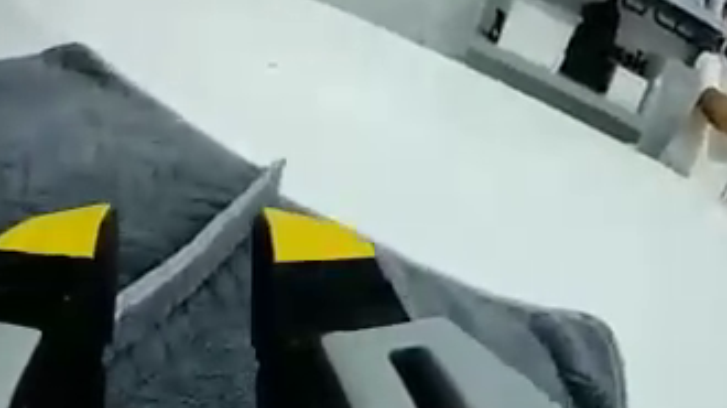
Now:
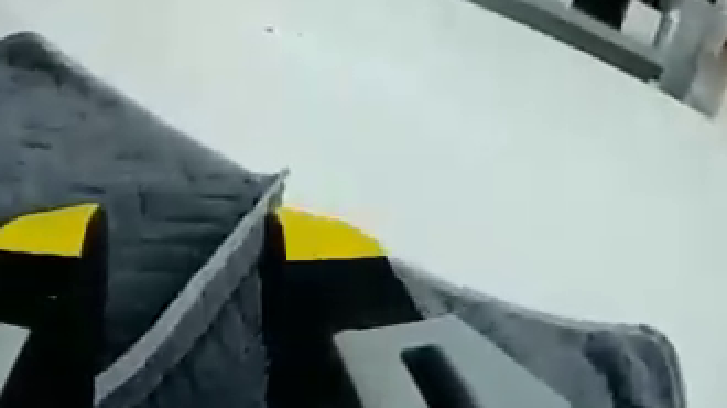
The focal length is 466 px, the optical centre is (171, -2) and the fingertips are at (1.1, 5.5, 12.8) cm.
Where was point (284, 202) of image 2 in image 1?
[278, 194]
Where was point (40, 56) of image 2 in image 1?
[88, 63]
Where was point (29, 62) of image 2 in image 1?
[78, 67]
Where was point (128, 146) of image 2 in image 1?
[161, 134]
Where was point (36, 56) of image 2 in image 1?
[84, 63]
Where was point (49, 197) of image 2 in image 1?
[89, 175]
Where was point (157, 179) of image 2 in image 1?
[184, 159]
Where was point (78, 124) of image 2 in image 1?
[122, 115]
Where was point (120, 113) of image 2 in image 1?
[154, 111]
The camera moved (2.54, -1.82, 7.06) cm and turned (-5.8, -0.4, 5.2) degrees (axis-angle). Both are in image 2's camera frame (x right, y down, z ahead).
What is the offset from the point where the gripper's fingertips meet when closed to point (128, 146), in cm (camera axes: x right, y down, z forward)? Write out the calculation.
Match in image 1: (161, 134)
Lens distortion: small
With the camera's turn undone = (161, 134) rotated by (5.8, 0.4, -5.2) degrees = (174, 84)
Shift in y = 84 - 146 = -62 px
Pixels from centre = 84 - (-2) = 86 px
Depth = (focal length * move down - pixels from centre * move ahead) / shift = (466 * (-1.82) - 86 * 7.06) / (-62) = (-848.12 - 607.16) / (-62) = -1455.28 / (-62) = 23.5 cm
Right of the camera ~ -2.2 cm
Down from the camera ~ 7.7 cm
Offset = (right, down, depth) - fingertips = (-2.2, 7.7, 23.5) - (1.1, 5.5, 12.8) = (-3.3, 2.2, 10.7) cm
Between the fingers? no
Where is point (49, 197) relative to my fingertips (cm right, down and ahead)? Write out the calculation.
Match in image 1: (89, 175)
Lens distortion: too large to triangulate
Depth ~ 19.2 cm
Right of the camera ~ -5.5 cm
Down from the camera ~ 9.0 cm
Offset = (right, down, depth) - fingertips = (-5.5, 9.0, 19.2) - (1.1, 5.5, 12.8) = (-6.6, 3.5, 6.4) cm
Between the fingers? no
